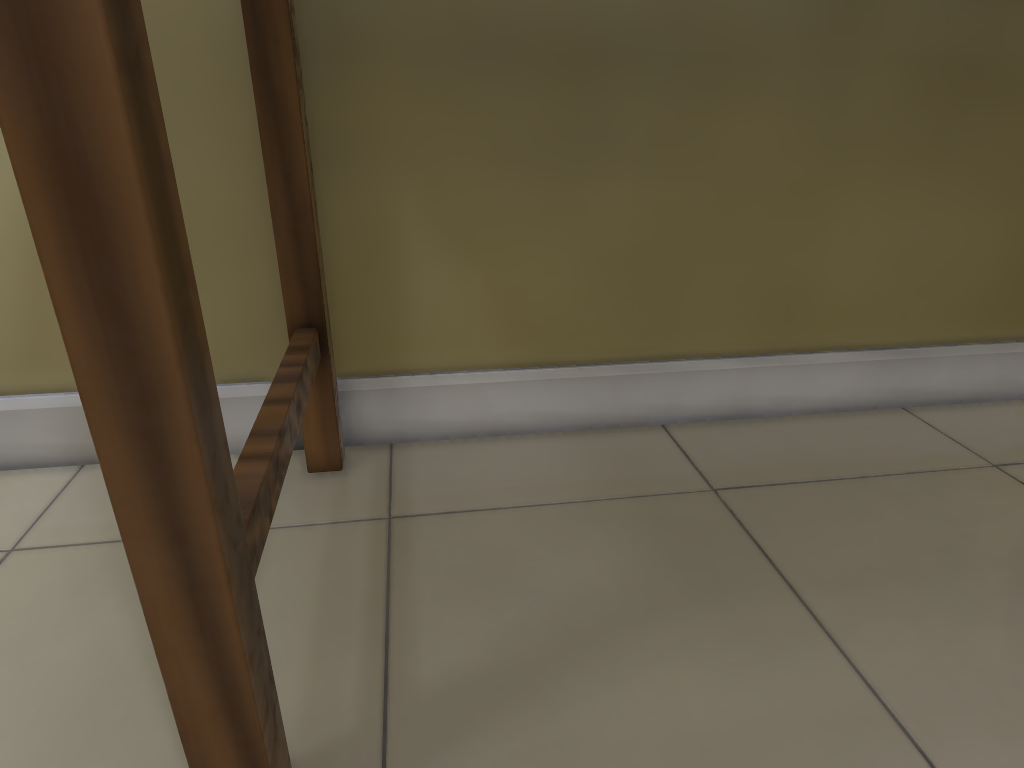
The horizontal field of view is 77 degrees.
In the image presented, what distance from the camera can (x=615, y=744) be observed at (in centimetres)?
49.4

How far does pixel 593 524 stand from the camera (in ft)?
2.452

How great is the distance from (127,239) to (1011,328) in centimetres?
121.3

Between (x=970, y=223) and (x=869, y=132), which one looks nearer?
(x=869, y=132)

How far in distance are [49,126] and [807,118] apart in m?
0.850

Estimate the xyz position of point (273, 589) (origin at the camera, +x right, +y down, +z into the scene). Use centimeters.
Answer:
(-23.8, 20.5, 64.6)

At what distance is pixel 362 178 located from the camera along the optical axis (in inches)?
30.74

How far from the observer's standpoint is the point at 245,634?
1.181 feet

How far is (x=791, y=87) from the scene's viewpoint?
81.7cm

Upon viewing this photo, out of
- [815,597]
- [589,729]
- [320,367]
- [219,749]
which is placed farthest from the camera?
[320,367]

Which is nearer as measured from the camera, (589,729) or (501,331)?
(589,729)

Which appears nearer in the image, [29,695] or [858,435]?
[29,695]

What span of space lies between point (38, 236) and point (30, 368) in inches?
27.38

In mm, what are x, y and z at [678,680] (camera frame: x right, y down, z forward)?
(141, 252, 549)

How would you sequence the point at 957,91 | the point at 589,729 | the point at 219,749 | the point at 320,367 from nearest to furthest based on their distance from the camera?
the point at 219,749
the point at 589,729
the point at 320,367
the point at 957,91

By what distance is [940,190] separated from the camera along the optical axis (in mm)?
906

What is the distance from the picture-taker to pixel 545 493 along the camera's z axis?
0.805 meters

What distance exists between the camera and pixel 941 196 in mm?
910

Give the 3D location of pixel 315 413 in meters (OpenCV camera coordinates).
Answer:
(-0.246, 0.037, 0.809)

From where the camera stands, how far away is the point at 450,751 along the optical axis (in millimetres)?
488

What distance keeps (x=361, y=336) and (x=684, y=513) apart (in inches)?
18.47

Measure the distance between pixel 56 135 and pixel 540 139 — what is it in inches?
24.62

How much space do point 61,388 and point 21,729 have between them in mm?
460
